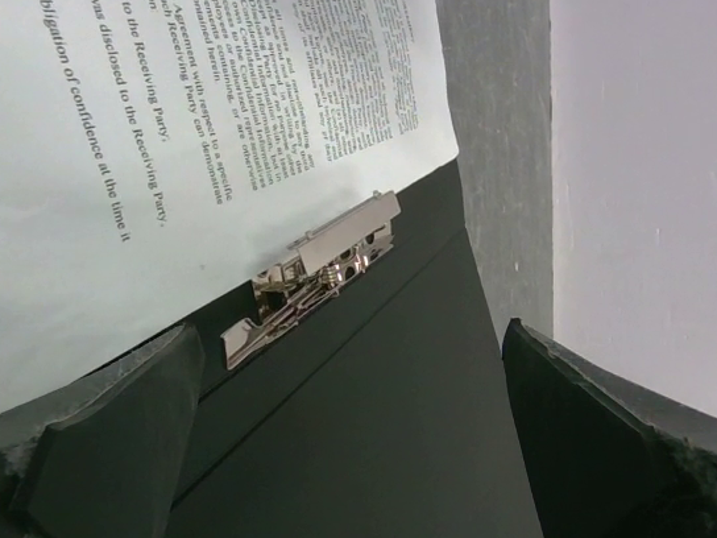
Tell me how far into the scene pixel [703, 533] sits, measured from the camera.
about 6.4 cm

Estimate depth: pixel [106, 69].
about 13.5 cm

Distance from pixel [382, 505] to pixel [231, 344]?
about 12.2 cm

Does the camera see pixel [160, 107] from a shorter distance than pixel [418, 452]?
yep

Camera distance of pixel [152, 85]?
about 14.7 cm

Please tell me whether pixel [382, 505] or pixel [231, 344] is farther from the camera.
pixel [382, 505]

